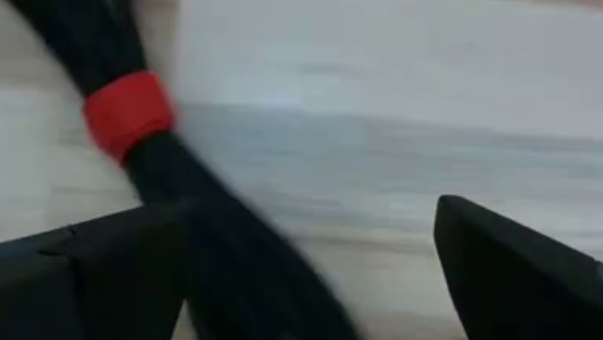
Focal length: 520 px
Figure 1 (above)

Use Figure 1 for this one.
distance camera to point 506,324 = 8 cm
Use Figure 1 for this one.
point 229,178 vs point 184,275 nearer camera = point 184,275
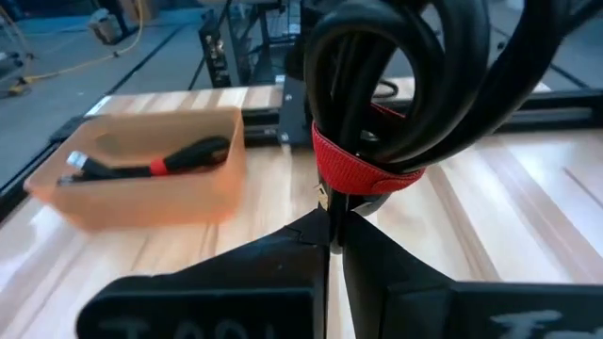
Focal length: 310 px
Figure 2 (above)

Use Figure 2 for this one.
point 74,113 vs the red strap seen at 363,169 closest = the red strap seen at 363,169
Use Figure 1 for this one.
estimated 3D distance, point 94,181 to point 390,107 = 9 cm
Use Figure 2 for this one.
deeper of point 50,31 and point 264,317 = point 50,31
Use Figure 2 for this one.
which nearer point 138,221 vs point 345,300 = point 345,300
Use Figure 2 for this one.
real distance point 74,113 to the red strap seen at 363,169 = 281 cm
